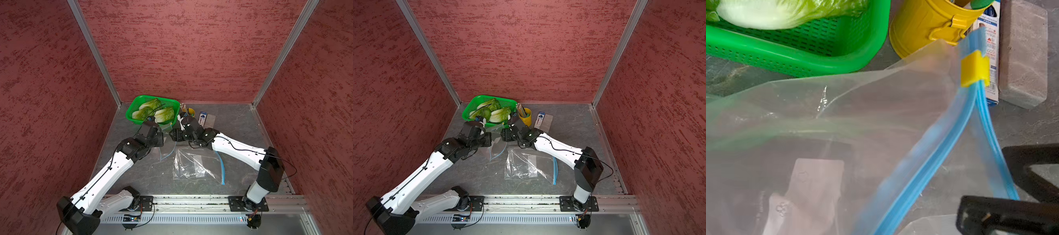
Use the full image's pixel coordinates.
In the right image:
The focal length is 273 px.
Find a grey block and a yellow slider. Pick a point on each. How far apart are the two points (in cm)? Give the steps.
Grey block: pixel (1024, 52), depth ≈ 40.2 cm
Yellow slider: pixel (974, 69), depth ≈ 11.2 cm
Gap in the image plane ≈ 22.5 cm
Depth gap = 40.2 - 11.2 = 29.0 cm
Straight-line distance = sqrt(gap in the image plane^2 + depth gap^2) = sqrt(22.5^2 + 29.0^2) = 36.7 cm
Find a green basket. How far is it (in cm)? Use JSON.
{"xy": [715, 42], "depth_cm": 24.5}
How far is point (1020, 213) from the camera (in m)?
0.098
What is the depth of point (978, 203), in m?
0.111
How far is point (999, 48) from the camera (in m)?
0.418
